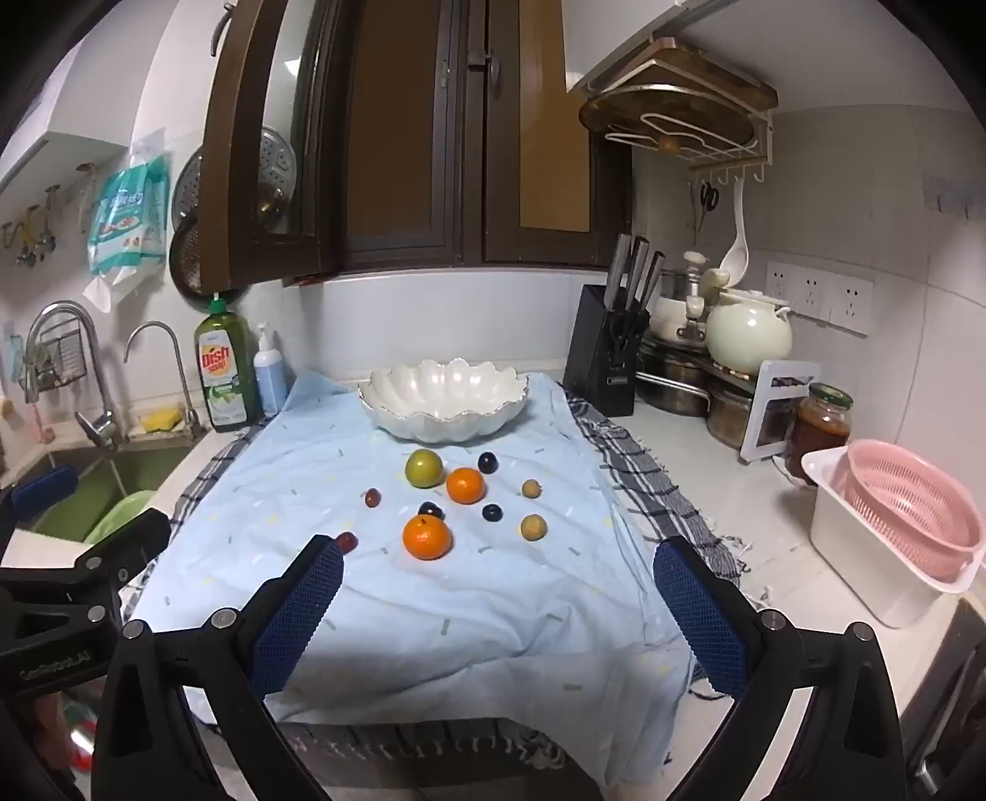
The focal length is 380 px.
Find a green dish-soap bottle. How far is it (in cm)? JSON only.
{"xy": [227, 376], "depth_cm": 56.9}
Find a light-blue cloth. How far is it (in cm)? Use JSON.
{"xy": [556, 635], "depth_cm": 25.8}
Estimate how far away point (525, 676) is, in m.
0.231
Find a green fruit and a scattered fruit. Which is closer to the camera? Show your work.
Green fruit: pixel (426, 471), depth: about 45.2 cm
Scattered fruit: pixel (426, 538), depth: about 34.5 cm
Compare the depths: 34.5 < 45.2
Closer to the camera: scattered fruit
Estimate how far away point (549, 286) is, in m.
0.755
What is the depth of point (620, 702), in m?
0.193
